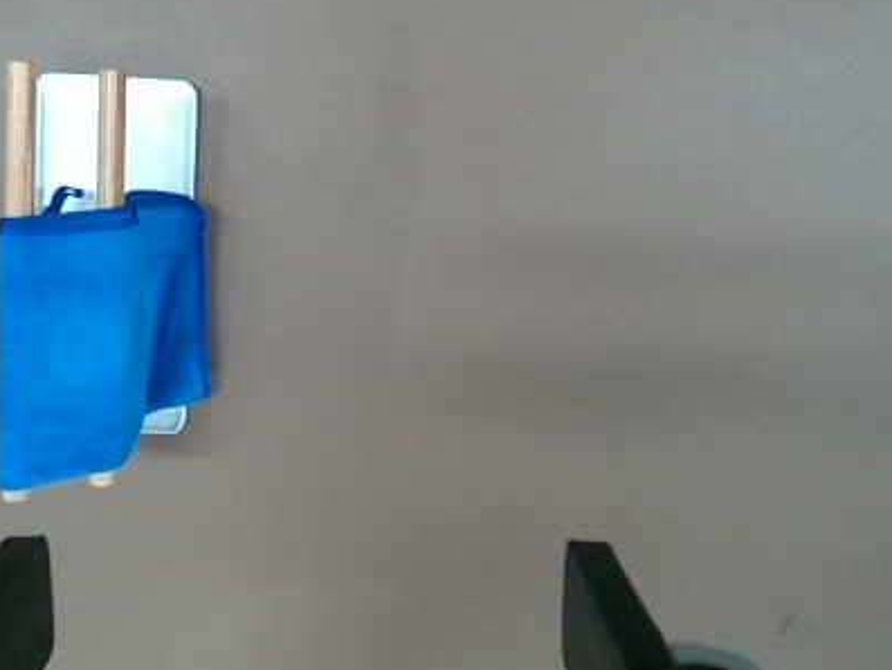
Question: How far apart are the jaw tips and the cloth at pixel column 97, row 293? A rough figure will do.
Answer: 348 millimeters

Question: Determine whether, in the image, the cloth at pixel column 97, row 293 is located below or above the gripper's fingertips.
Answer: above

